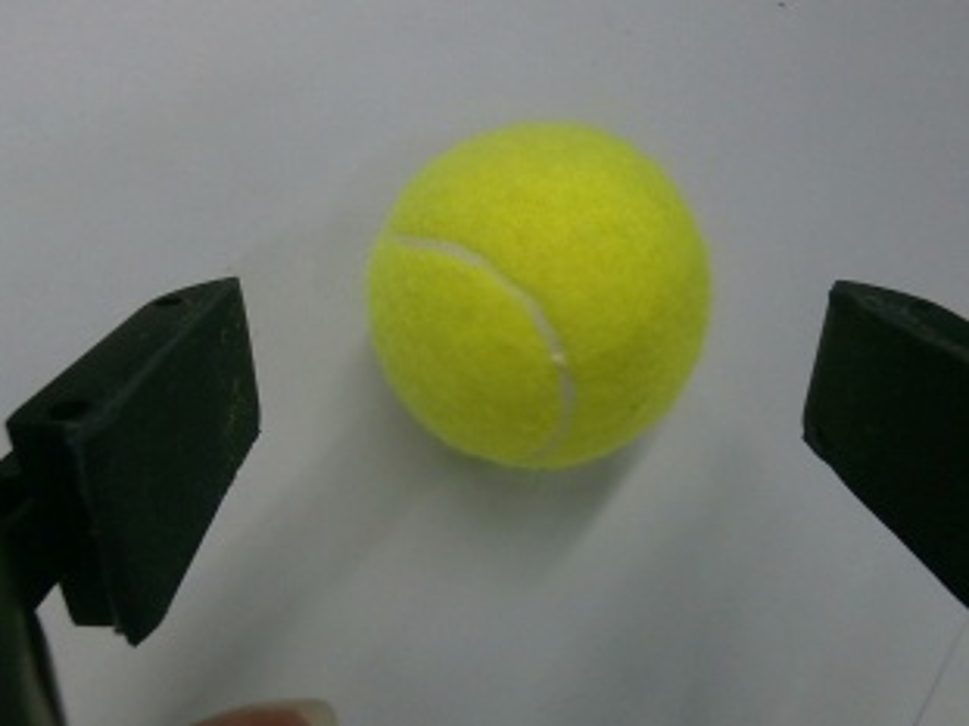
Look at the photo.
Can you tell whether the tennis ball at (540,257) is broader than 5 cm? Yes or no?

Yes.

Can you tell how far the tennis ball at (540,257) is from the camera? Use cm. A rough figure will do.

I'd estimate 11 cm.

